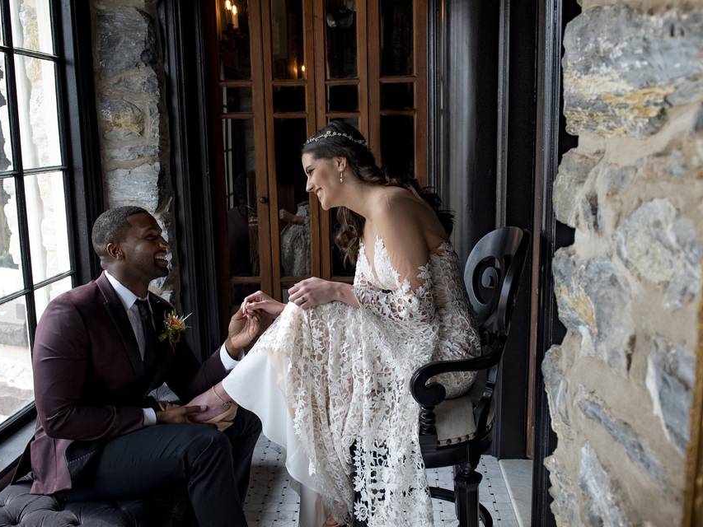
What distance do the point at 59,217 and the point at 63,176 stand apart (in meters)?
0.18

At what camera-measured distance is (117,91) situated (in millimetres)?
3220

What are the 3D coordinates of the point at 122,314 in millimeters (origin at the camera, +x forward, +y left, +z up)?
(2322, 737, -163)

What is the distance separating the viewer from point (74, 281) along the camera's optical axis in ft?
10.3

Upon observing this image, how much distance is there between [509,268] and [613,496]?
985mm

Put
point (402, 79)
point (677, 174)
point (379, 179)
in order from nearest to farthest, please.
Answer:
point (677, 174) → point (379, 179) → point (402, 79)

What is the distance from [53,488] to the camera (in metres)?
2.19

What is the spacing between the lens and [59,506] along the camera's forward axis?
2188 millimetres

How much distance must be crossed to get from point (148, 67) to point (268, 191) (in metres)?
0.82

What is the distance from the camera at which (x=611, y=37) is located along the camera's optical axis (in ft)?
3.99

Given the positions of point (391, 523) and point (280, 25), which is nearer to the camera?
point (391, 523)

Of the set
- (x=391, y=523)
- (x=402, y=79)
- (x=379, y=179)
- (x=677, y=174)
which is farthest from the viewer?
(x=402, y=79)

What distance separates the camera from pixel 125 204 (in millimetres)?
3287

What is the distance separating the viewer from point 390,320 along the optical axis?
2.27 metres

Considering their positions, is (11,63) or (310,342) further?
(11,63)

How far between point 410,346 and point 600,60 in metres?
1.16

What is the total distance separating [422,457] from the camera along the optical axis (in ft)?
6.78

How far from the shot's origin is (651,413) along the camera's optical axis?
111cm

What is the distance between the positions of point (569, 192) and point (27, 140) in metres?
2.22

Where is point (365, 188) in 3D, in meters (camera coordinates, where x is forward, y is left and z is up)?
(2.51, -0.05, 0.26)

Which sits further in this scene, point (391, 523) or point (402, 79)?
point (402, 79)

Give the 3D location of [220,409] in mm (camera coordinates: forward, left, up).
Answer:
(2429, 441, -492)

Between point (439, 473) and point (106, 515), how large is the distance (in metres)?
1.51
